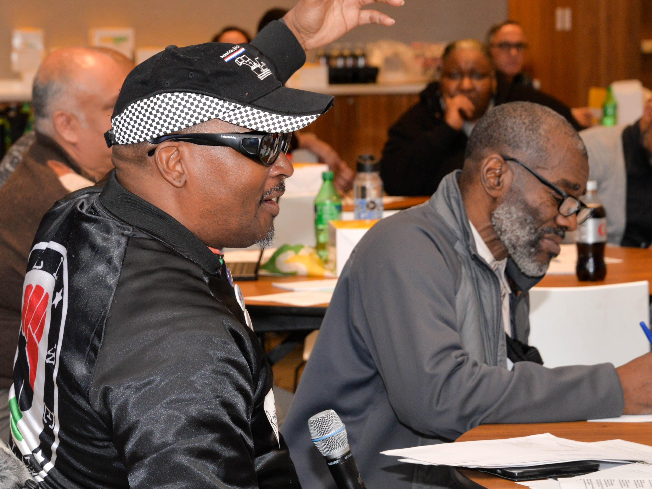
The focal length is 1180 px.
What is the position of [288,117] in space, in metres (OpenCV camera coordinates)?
(-0.05, -0.16, 1.46)

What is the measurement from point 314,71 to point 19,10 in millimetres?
2451

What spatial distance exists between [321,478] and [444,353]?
0.37 meters

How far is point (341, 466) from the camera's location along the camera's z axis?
60.5 inches

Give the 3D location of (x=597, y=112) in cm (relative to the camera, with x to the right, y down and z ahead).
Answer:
(178, -86, 776)

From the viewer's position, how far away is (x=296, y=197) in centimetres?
458

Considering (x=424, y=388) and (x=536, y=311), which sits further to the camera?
(x=536, y=311)

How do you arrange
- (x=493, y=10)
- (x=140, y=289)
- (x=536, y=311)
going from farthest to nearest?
(x=493, y=10)
(x=536, y=311)
(x=140, y=289)

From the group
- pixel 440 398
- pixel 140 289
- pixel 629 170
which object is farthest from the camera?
pixel 629 170

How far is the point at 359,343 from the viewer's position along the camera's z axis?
2.29 metres

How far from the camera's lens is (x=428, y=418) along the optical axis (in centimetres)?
213

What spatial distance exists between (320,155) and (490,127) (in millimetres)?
3676

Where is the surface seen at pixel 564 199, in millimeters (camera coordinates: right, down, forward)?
(468, -89, 2333)

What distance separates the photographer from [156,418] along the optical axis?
1.30 metres

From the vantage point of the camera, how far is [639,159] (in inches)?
188

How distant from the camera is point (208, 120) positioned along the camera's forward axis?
145cm

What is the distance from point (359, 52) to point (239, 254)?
18.8 feet

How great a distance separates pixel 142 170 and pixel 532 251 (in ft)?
3.58

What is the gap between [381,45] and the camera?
9.82 m

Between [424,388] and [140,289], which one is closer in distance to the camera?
[140,289]

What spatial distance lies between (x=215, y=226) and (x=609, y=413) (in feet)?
3.13

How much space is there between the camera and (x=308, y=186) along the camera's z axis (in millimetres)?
4637

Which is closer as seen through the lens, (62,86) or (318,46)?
(318,46)
